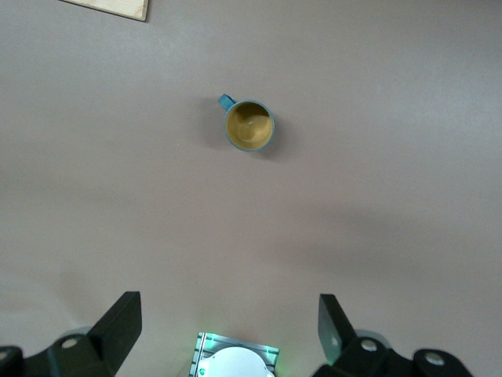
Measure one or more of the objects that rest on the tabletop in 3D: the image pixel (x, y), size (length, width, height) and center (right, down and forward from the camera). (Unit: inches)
blue mug: [249, 124]; [4.0, 3.3, 3.1]; [-0.1, -4.7, 21.6] in

